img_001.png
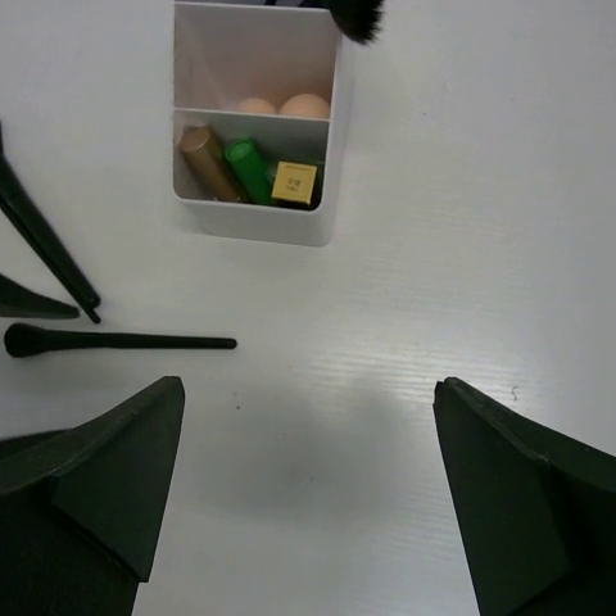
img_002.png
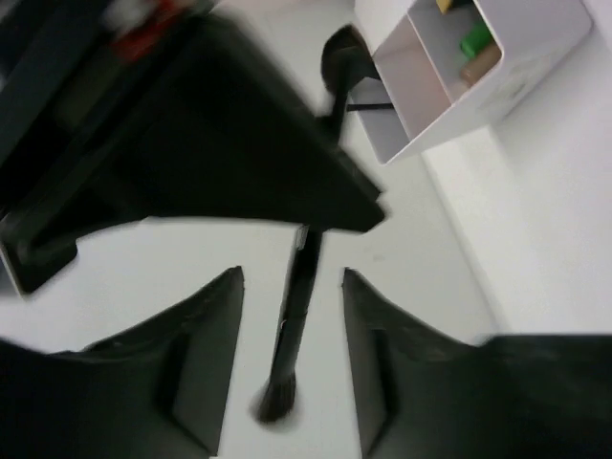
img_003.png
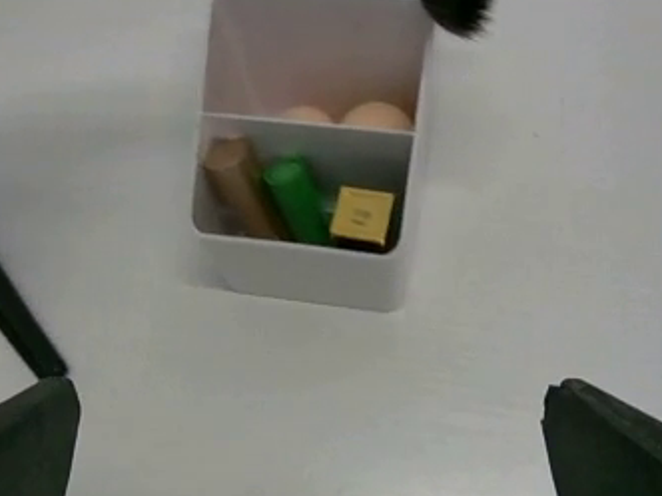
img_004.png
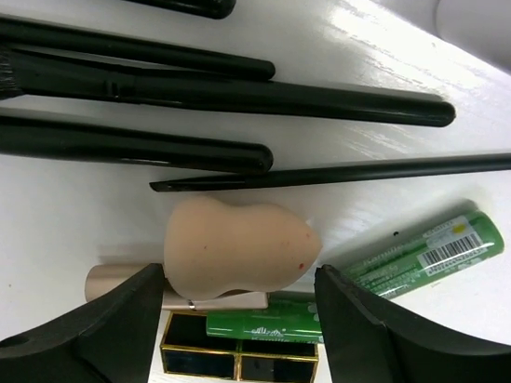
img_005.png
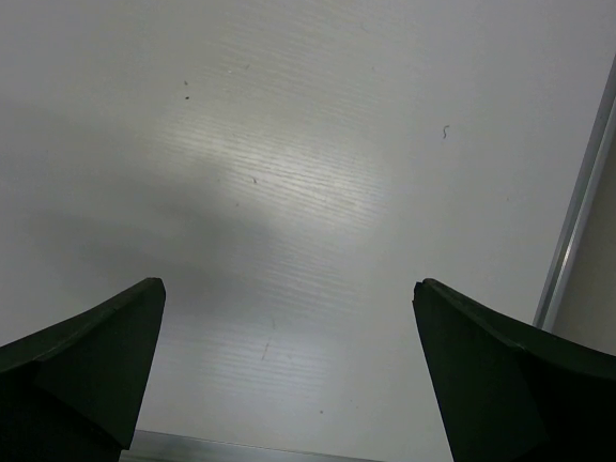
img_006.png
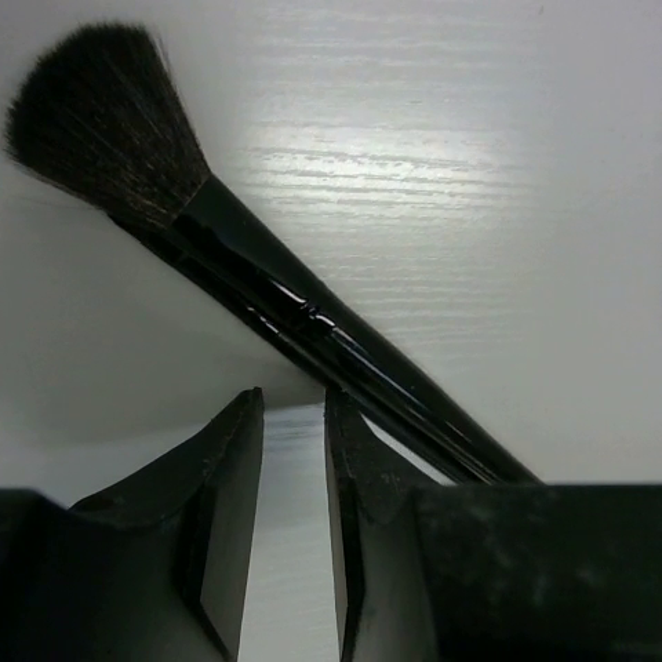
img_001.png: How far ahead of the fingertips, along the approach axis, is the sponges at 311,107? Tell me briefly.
22.2 centimetres.
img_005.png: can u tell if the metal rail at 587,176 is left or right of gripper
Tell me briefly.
Looks like right.
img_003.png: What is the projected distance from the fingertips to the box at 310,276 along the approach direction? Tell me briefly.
15.7 centimetres ahead.
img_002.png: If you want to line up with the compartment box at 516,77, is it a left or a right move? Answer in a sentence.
It's right for the compartment box at 516,77.
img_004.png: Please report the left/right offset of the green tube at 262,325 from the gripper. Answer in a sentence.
That's 1.0 centimetres to the right.
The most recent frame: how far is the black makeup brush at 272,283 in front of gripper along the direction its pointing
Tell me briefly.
Close to 1.5 centimetres.
